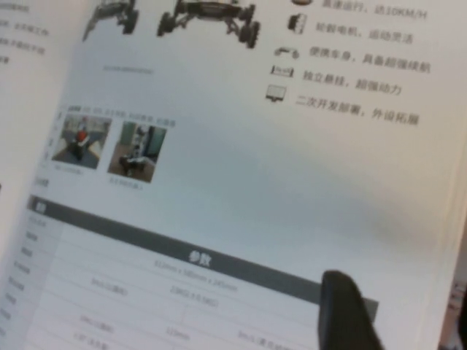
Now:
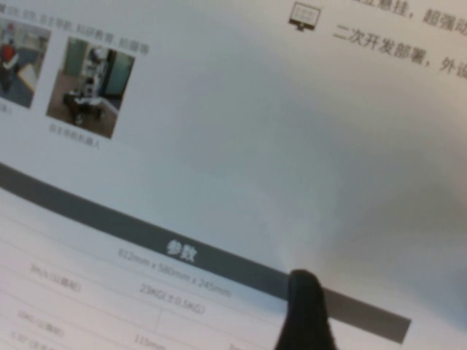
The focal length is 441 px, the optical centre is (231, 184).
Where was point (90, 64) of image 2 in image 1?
[138, 136]
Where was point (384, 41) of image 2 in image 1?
[331, 102]
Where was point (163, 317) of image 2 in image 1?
[185, 314]
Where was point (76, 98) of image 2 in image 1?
[127, 159]
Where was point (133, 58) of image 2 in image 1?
[165, 130]
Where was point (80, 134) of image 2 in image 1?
[130, 182]
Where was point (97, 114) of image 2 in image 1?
[141, 167]
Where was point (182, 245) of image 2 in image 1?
[200, 254]
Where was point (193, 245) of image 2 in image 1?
[208, 253]
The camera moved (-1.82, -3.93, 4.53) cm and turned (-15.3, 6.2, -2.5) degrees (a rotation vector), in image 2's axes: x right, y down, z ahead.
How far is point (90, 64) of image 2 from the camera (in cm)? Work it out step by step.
In image 1: (138, 136)
Lens distortion: small
With the camera's turn undone = (138, 136) rotated by (15.3, -6.2, 2.5) degrees = (83, 1)
Disparity in y = 1 - 64 = -63 px
Pixels from centre = 1 - 184 = -183 px
Depth = (focal length * move down - pixels from centre * move ahead) / disparity = (441 * (-3.93) - (-183) * 4.53) / (-63) = (-1733.13 - (-828.99)) / (-63) = -904.14 / (-63) = 14.4 cm
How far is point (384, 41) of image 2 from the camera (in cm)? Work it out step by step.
In image 1: (331, 102)
Lens distortion: small
With the camera's turn undone = (331, 102) rotated by (15.3, -6.2, 2.5) degrees = (295, -23)
Disparity in x = 295 - 384 = -89 px
Pixels from centre = 295 - 231 = 64 px
Depth = (focal length * move right - pixels from centre * move ahead) / disparity = (441 * (-1.82) - 64 * 4.53) / (-89) = (-802.62 - 289.92) / (-89) = -1092.54 / (-89) = 12.3 cm
